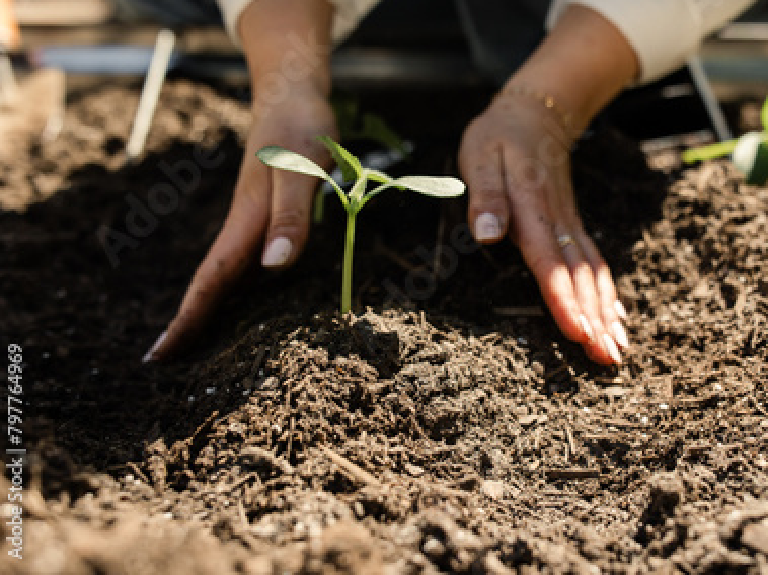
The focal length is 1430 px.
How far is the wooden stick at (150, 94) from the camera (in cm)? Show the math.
Endpoints: (169, 29), (131, 160)
Actual span ≈ 10.2 cm
Span in pixels = sqrt((169 - 131)^2 + (160 - 29)^2) = 136 px
Depth = focal length * actual span / span in pixels = 1430 * 10.2 / 136 = 107.2 cm
